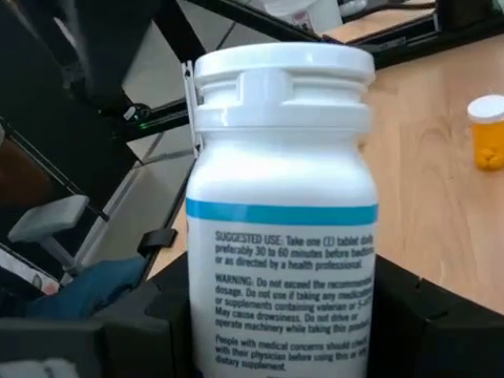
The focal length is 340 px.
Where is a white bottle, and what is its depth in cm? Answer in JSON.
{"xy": [284, 208], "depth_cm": 5.8}
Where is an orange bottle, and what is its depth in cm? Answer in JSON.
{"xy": [489, 109], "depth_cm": 24.8}
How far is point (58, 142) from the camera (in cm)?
210.8
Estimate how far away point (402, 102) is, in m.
0.391
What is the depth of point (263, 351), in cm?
6.3
